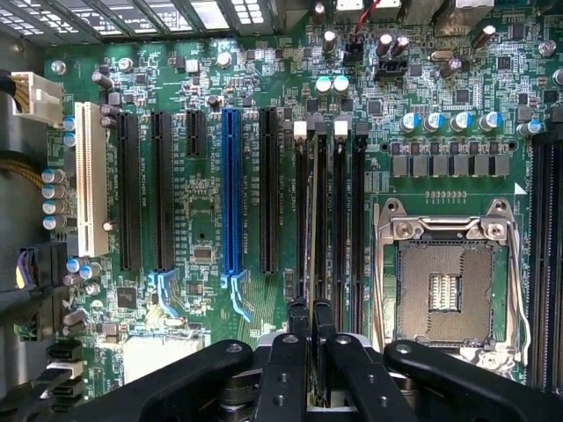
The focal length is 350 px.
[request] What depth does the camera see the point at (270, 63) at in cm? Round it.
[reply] About 19 cm
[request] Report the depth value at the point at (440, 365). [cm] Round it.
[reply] About 9 cm
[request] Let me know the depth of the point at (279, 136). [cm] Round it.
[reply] About 19 cm
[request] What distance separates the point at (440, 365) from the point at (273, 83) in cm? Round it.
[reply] About 16 cm
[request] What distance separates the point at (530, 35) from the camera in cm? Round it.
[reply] About 18 cm
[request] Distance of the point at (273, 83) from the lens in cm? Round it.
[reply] About 19 cm
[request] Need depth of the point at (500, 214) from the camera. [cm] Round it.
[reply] About 18 cm
